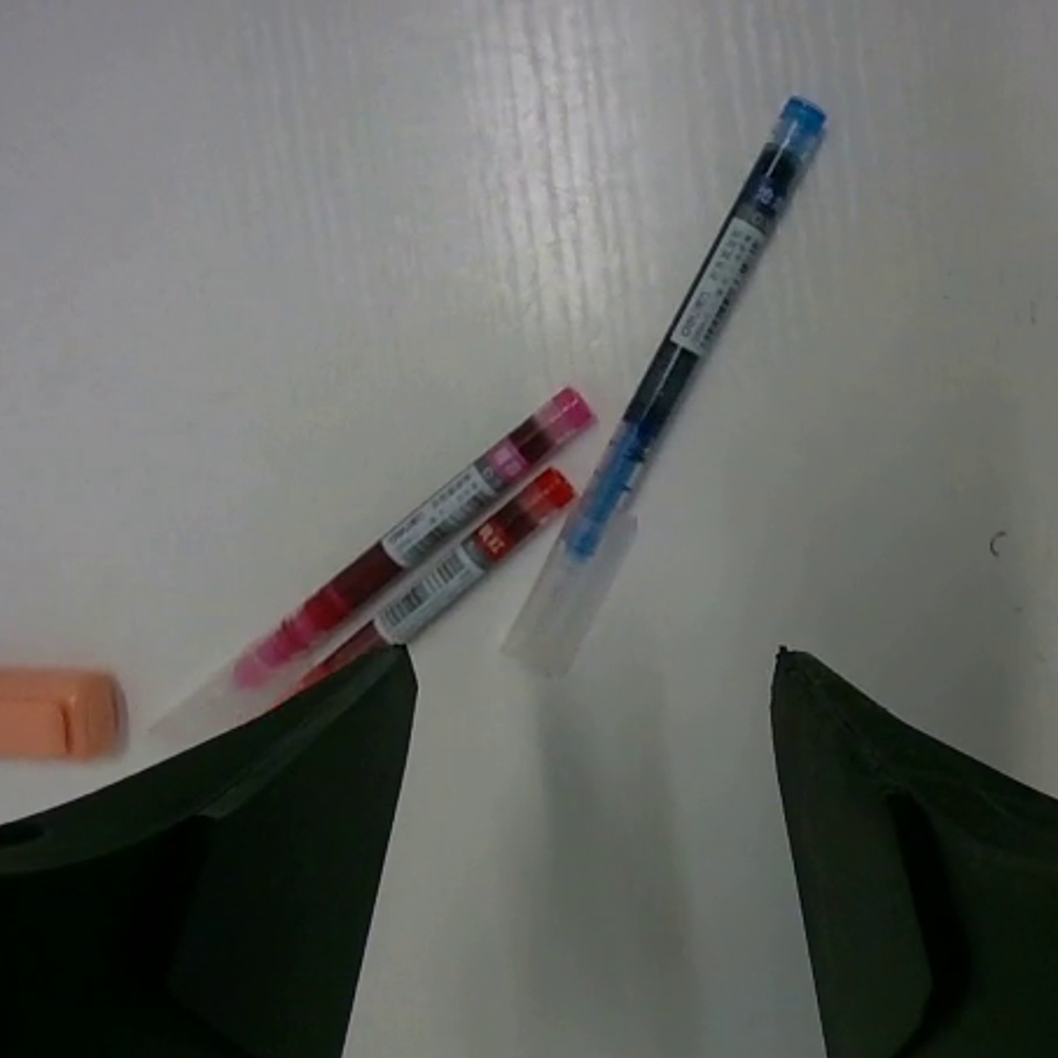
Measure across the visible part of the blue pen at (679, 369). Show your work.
Physical size ≈ 14.3 cm
Edges: (531, 666), (812, 104)
Size in pixels = √((812 − 531)² + (666 − 104)²) = 628 px
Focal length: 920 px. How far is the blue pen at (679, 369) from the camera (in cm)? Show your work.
Distance = focal length × physical size / size in pixels = 920 × 14.3 / 628 = 20.9 cm
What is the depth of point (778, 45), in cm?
19.8
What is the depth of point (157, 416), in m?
0.224
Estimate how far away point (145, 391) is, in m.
0.224
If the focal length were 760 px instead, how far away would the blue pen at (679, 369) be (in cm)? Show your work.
Distance = focal length × physical size / size in pixels = 760 × 14.3 / 628 = 17.3 cm
